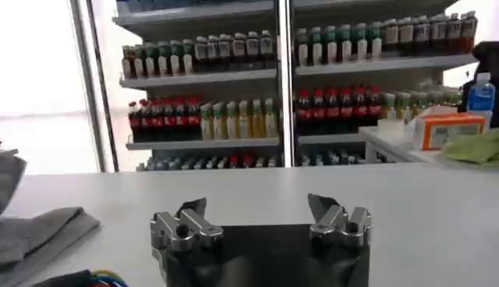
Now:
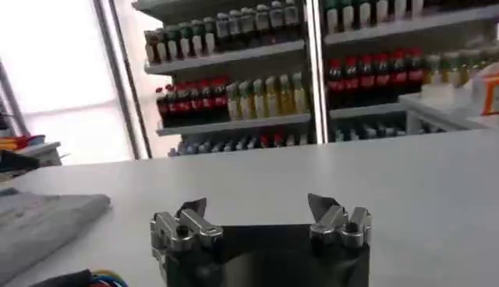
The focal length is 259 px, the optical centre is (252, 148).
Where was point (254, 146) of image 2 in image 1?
[224, 165]
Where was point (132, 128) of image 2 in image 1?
[100, 140]
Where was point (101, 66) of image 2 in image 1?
[74, 75]
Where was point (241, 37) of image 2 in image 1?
[217, 61]
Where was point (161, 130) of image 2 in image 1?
[131, 144]
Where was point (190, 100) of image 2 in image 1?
[163, 117]
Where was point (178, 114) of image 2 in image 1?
[150, 129]
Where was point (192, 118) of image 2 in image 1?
[164, 134]
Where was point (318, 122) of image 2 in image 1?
[286, 146]
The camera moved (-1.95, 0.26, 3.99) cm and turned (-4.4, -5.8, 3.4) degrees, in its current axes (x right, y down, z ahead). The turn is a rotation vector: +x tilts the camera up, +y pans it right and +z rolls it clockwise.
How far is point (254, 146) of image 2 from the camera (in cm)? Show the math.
In image 1: (224, 165)
Lens distortion: small
Without the rotation = (224, 165) rotated by (4.4, 5.8, -3.4) degrees = (251, 146)
Disparity in x = 251 − 254 = -3 px, too small to triangulate
Estimated depth ≈ 146.0 cm
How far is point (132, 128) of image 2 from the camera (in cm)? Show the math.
In image 1: (100, 140)
Lens distortion: small
Without the rotation = (100, 140) rotated by (4.4, 5.8, -3.4) degrees = (132, 129)
Disparity in y = 129 − 128 = 1 px, too small to triangulate
Estimated depth ≈ 225.4 cm
